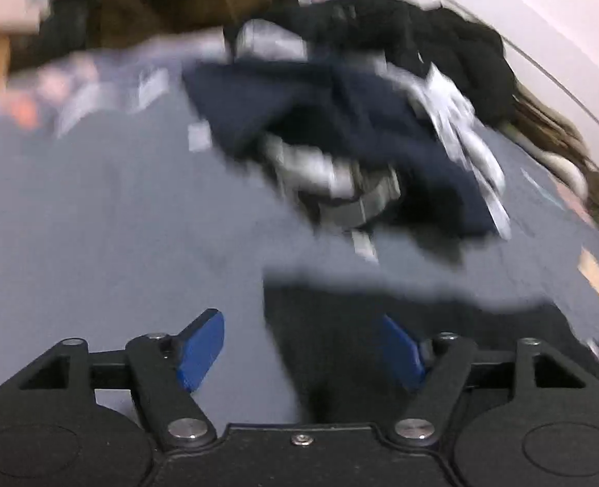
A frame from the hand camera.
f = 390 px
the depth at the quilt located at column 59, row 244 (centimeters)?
The quilt located at column 59, row 244 lies at roughly 19.4 cm from the camera.
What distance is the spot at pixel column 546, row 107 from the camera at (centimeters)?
Along the camera's viewing axis, the spot at pixel column 546, row 107 is 108.7 cm out.
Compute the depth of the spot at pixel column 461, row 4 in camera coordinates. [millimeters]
The range from the camera to the spot at pixel column 461, row 4 is 1240 mm.
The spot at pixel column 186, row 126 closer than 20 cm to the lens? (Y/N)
N
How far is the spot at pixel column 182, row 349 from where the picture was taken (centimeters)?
The camera is separated from the spot at pixel column 182, row 349 by 10.1 cm.
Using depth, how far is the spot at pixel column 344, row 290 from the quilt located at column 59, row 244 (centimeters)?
As the crow flies, the spot at pixel column 344, row 290 to the quilt located at column 59, row 244 is 19.5 cm.
